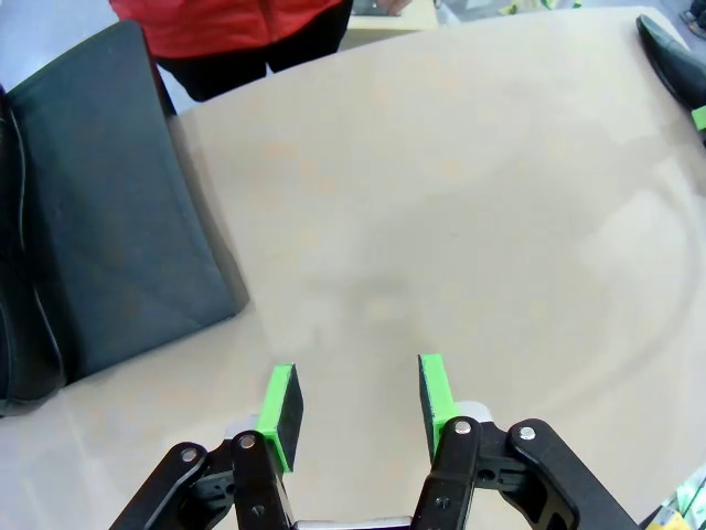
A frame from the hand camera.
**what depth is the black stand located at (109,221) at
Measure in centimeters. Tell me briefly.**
The black stand located at (109,221) appears at a camera distance of 24.8 cm.

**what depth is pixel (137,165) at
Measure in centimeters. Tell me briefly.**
Pixel (137,165) appears at a camera distance of 24.8 cm.

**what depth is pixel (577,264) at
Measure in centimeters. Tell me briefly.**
Pixel (577,264) appears at a camera distance of 34.1 cm.

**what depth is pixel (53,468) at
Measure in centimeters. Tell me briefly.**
Pixel (53,468) appears at a camera distance of 28.8 cm.

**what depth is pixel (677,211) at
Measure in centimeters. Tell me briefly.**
Pixel (677,211) appears at a camera distance of 35.6 cm.

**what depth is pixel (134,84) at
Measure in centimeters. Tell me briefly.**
Pixel (134,84) appears at a camera distance of 24.1 cm.

